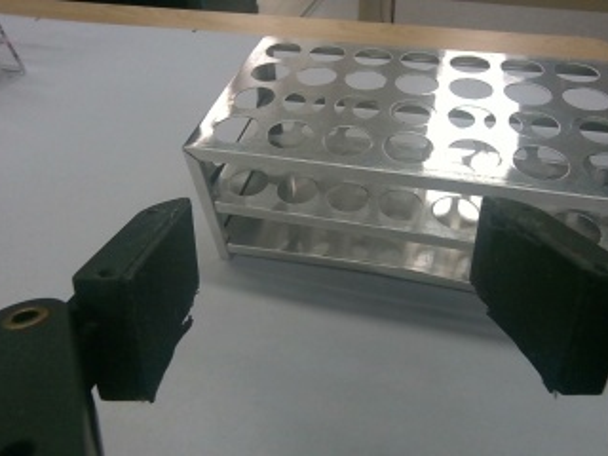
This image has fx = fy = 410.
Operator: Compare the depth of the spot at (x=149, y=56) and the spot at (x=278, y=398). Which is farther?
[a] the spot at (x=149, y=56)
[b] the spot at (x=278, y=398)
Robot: [a]
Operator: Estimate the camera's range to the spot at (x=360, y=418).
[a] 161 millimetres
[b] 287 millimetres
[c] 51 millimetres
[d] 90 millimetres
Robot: [a]
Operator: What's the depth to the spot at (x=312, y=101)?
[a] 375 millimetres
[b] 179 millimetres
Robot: [b]
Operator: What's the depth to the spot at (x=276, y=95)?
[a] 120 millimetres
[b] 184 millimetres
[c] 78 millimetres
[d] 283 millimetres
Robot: [b]
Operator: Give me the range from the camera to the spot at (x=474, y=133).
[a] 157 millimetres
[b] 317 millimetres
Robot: [a]
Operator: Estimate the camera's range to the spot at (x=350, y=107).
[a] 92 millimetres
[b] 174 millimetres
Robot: [b]
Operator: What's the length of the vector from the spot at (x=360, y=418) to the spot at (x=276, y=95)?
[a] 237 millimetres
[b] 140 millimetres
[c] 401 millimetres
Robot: [b]
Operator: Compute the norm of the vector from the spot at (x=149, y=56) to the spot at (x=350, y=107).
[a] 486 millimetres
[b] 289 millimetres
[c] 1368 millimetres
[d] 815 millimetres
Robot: [b]
